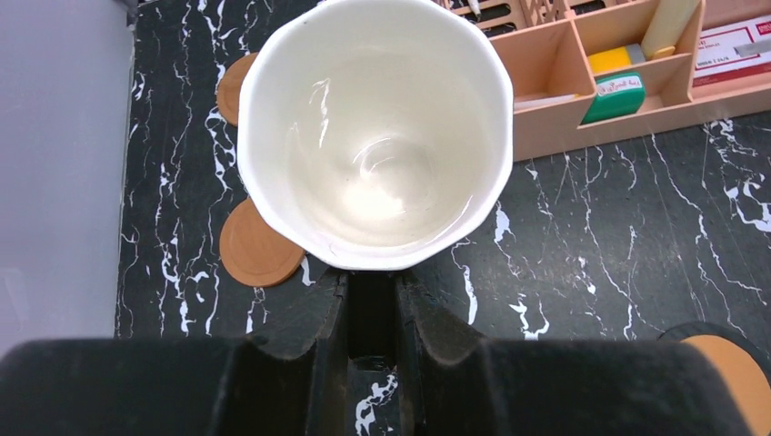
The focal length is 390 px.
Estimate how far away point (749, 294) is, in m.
0.282
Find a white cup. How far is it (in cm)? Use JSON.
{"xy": [375, 147], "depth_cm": 14.2}
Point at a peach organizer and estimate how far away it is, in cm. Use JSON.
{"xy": [545, 50], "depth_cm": 29.8}
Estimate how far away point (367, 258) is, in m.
0.111
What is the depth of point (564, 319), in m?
0.304
